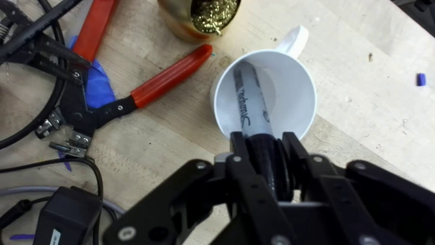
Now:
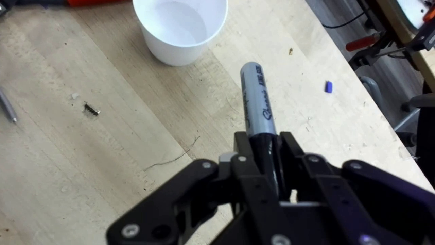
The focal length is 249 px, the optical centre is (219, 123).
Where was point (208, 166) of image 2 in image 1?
on the gripper
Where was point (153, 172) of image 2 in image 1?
hidden
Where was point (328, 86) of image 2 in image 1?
[421, 79]
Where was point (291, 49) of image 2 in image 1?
[370, 54]
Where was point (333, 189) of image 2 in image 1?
on the gripper
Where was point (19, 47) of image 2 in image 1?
[113, 162]
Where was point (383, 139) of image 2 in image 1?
out of view
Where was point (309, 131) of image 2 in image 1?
[406, 134]
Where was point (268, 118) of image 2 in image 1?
moved
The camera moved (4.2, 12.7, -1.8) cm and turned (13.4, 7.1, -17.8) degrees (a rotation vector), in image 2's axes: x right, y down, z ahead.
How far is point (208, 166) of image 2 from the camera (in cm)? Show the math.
Match in image 1: it moves with the camera, so can't triangulate
Estimated depth ≈ 11.8 cm
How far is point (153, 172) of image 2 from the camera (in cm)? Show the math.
Match in image 1: hidden, so can't triangulate
Estimated depth ≈ 26.3 cm
